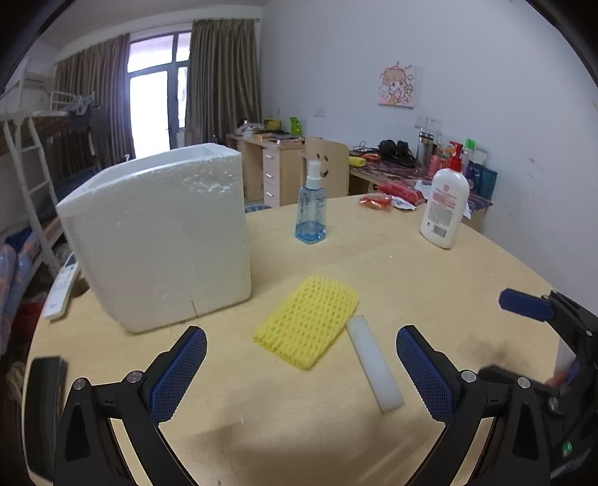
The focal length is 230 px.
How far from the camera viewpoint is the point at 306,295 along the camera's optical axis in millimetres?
250

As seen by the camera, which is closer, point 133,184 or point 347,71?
point 133,184

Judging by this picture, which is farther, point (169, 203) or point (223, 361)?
point (223, 361)

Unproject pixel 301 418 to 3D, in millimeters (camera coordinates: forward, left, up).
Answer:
(151, 0, -125)

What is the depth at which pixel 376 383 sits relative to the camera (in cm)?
17.1

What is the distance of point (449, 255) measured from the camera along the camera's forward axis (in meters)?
0.360

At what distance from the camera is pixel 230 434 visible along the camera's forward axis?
0.134 metres

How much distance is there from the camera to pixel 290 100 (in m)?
2.179

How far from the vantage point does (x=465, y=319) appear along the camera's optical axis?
0.766 ft

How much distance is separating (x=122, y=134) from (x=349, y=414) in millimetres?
3764

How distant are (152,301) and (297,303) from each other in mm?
152

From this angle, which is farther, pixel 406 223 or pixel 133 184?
pixel 406 223

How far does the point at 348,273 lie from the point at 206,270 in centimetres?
18.5

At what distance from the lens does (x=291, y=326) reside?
0.706 ft

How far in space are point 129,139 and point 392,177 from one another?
3.474 m

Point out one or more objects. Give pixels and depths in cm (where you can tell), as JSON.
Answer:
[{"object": "black phone", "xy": [47, 408]}, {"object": "white styrofoam box", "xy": [157, 234], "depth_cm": 16.5}, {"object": "round wooden table", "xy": [430, 284], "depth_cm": 29.2}, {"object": "remote", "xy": [62, 286]}, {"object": "white foam bar", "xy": [375, 362], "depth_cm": 18.9}, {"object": "white lotion bottle", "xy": [445, 208], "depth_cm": 34.5}]

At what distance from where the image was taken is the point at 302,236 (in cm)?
37.0

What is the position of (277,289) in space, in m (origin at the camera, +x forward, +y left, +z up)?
(0.278, 0.028, -0.036)
